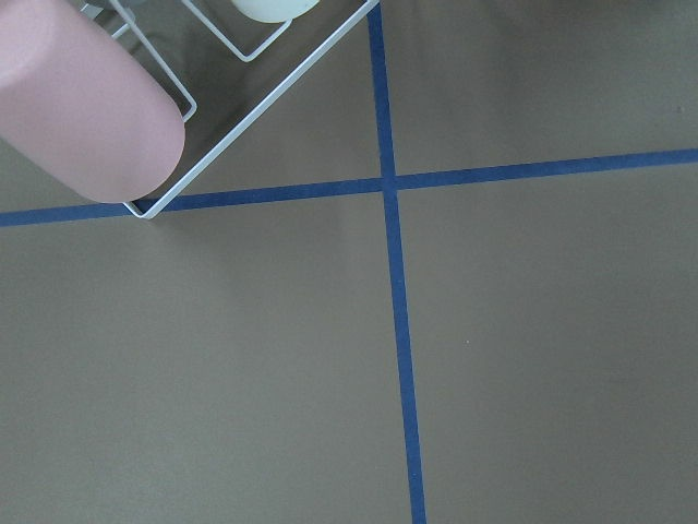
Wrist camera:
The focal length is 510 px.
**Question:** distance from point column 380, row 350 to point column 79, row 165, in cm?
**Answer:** Approx. 22cm

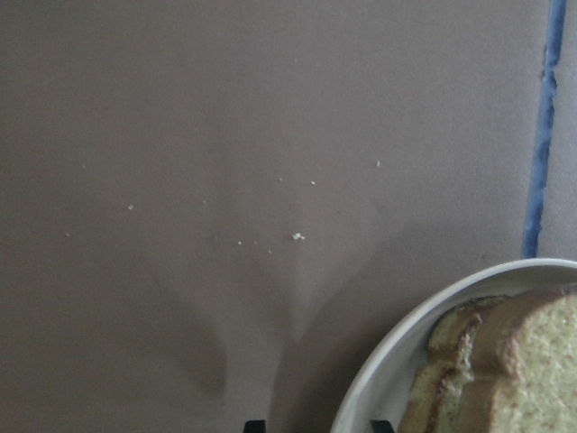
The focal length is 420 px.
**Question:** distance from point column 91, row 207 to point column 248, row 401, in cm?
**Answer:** Approx. 10cm

